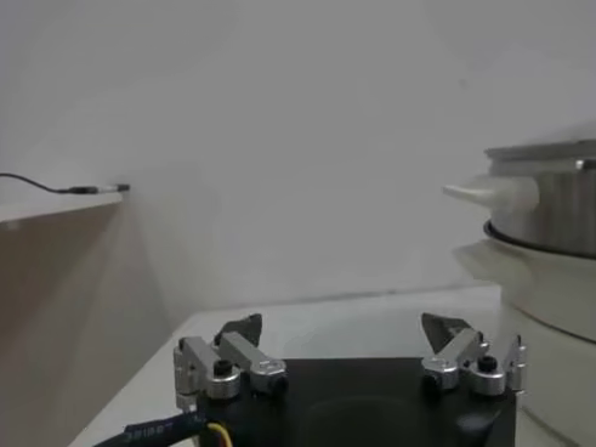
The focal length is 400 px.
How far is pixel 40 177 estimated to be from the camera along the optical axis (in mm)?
677

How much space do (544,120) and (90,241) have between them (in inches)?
29.61

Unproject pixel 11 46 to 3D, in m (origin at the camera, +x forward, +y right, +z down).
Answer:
(0.652, -0.449, -0.277)

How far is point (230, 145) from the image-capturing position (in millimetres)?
641

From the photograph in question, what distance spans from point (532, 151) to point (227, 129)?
0.472 m

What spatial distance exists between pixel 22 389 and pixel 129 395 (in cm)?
43.1

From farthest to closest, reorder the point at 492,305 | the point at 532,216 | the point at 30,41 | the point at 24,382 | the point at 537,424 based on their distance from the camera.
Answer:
the point at 24,382
the point at 30,41
the point at 492,305
the point at 537,424
the point at 532,216

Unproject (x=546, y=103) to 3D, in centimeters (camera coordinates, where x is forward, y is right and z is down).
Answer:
(58.4, 38.0, -18.2)

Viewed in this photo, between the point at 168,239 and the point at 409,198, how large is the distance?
399 mm

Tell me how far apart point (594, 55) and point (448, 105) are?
0.222 meters

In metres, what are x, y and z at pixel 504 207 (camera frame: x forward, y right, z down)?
(0.277, 0.148, -0.012)

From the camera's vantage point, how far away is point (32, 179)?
68.0 centimetres

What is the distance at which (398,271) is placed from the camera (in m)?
0.642

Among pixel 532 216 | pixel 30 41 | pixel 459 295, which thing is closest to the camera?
pixel 532 216

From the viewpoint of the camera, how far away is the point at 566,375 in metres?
0.266

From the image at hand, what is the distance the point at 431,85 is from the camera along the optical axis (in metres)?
0.598

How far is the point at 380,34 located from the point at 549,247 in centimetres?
45.0

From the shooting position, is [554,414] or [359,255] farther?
[359,255]

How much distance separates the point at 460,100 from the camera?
0.597m

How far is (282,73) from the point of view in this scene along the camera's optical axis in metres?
0.619

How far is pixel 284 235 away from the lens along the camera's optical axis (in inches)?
25.68

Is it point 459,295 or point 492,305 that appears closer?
point 492,305

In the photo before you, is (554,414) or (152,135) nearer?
(554,414)
